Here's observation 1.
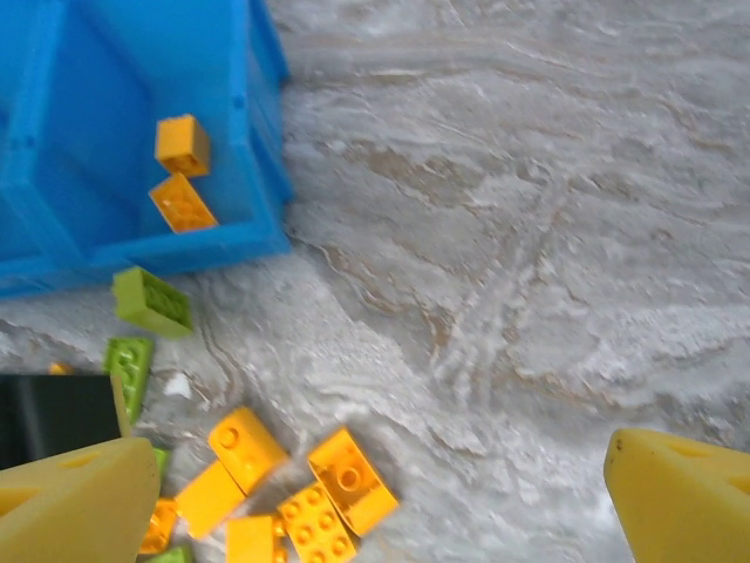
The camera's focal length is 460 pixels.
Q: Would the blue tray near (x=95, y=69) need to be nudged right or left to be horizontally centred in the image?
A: Right.
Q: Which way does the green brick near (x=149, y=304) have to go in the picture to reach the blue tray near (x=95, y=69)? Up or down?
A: Up.
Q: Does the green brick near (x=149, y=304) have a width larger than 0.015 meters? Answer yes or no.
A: Yes.
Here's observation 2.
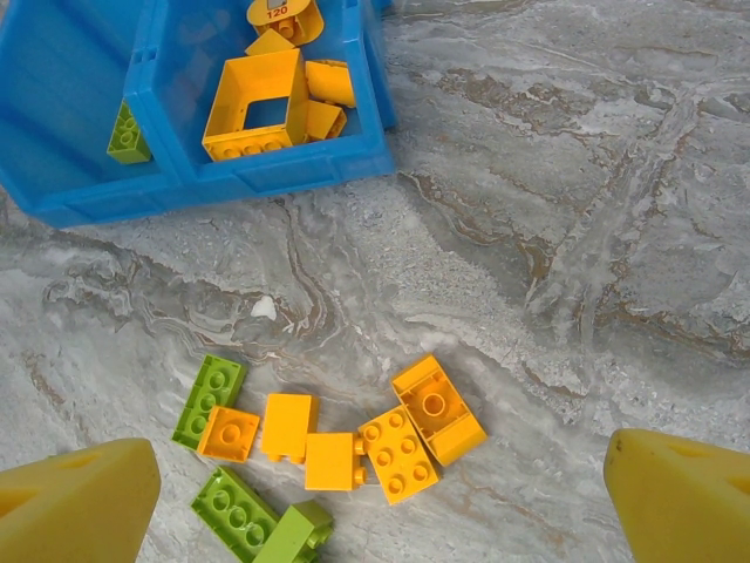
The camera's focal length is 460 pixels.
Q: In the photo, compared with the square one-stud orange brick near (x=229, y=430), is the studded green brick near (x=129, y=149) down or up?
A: Up.
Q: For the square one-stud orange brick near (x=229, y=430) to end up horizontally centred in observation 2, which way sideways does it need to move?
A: Right.
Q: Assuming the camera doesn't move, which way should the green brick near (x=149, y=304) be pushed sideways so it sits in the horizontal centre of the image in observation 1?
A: Right.
